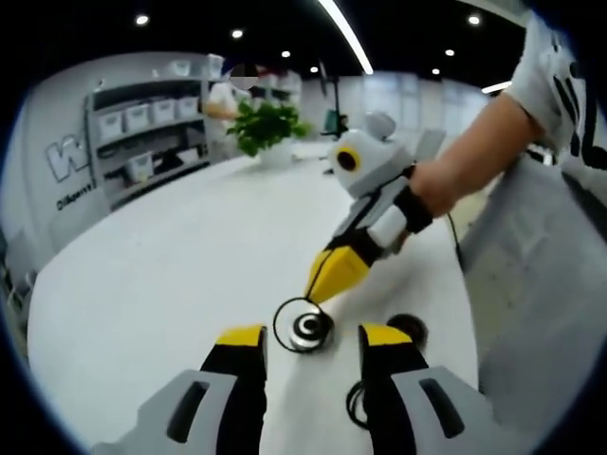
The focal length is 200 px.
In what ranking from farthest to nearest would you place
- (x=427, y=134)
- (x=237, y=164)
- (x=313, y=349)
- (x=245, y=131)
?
1. (x=237, y=164)
2. (x=427, y=134)
3. (x=245, y=131)
4. (x=313, y=349)

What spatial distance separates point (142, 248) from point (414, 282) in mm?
496

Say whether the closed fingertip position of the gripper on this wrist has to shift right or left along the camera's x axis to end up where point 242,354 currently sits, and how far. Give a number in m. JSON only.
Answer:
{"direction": "left", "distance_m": 0.034}

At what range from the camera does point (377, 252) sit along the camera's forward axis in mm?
152

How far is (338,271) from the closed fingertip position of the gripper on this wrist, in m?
0.046

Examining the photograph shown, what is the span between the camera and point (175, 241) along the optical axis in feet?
1.111

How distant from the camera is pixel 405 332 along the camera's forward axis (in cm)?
14.4

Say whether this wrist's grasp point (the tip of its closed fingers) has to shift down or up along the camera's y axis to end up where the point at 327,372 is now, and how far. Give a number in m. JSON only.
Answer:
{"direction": "down", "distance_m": 0.057}

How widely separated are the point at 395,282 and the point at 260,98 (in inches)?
147.10

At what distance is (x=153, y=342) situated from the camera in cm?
14.8

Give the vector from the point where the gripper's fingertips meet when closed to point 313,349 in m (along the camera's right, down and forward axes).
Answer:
(0.000, 0.038, 0.032)

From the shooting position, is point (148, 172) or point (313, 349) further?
point (148, 172)

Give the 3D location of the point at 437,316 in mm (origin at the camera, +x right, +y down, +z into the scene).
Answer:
(137, 89, 170)

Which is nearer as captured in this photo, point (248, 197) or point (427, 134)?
point (248, 197)

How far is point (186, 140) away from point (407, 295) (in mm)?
3015

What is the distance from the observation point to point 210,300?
0.212 metres

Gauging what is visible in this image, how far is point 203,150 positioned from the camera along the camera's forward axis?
2279mm

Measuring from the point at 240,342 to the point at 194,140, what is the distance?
3071 millimetres

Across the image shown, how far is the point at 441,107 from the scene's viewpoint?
3260 millimetres

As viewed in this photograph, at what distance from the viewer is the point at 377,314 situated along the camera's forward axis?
187mm

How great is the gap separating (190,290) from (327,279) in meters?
0.192

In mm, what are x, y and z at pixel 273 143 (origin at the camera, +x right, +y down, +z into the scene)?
(-142, -354, 735)

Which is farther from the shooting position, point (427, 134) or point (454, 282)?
point (427, 134)

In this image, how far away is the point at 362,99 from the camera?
12.951 ft

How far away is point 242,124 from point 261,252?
630mm

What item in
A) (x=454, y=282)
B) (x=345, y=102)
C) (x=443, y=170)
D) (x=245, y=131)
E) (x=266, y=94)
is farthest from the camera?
(x=345, y=102)

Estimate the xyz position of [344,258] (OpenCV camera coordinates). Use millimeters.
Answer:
(26, 19, 146)
